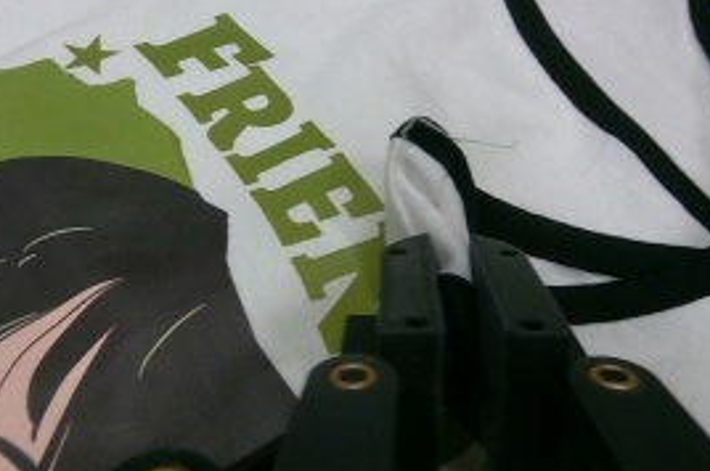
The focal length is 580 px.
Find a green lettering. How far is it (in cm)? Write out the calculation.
Position in the image: (305, 191)
Opposite edges: (271, 222), (362, 179)
Size in the image = sqrt((362 - 271)^2 + (222 - 179)^2) = 101 px
True size ≈ 2.4 cm
Depth = focal length * true size / size in the image = 580 * 2.4 / 101 = 13.8 cm
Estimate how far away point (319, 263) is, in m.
0.124
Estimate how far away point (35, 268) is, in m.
0.117
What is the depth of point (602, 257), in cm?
11.4
